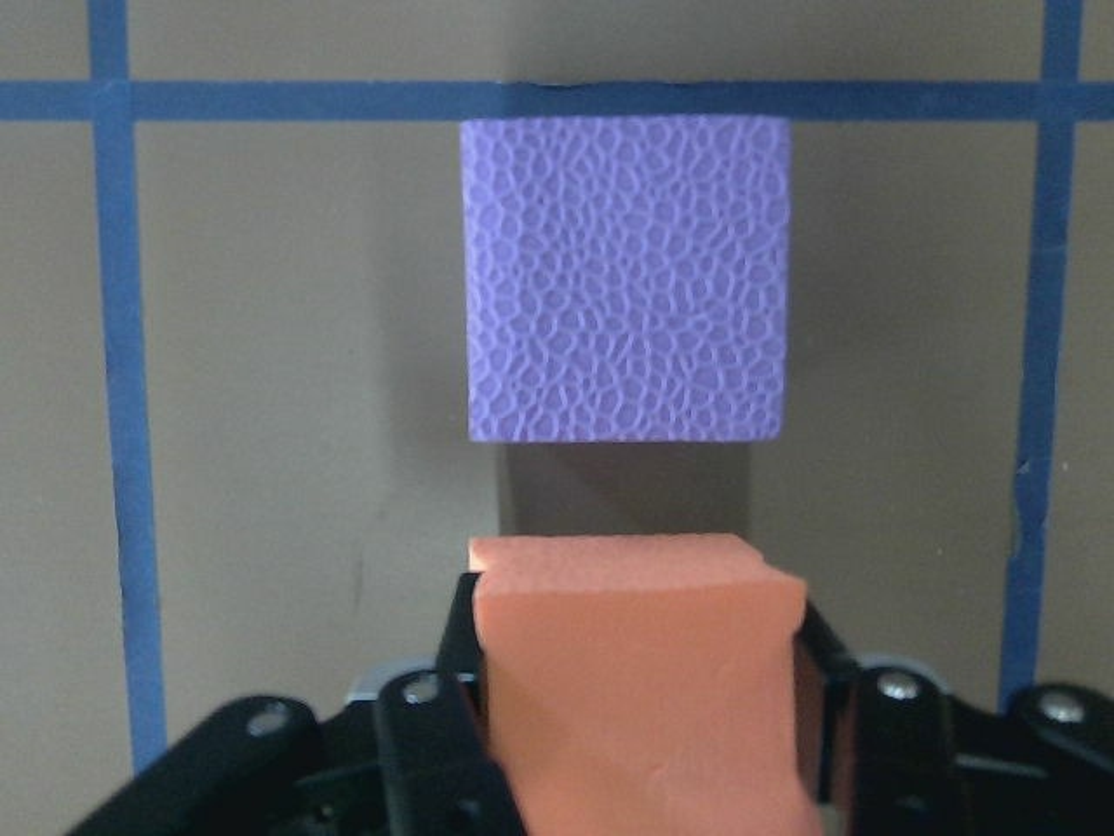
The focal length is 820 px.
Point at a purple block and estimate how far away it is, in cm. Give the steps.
Position in the image: (625, 277)
Edges: (624, 117), (624, 441)
Size in pixels = 441 − 117 = 324 px
Actual size ≈ 5.9 cm
Distance from the camera = focal length × actual size ÷ size in pixels = 820 × 5.9 ÷ 324 = 14.9 cm
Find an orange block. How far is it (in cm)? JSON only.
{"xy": [636, 680], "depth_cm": 14.5}
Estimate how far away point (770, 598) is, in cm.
14.7
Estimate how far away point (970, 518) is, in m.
0.220
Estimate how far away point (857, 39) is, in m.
0.204
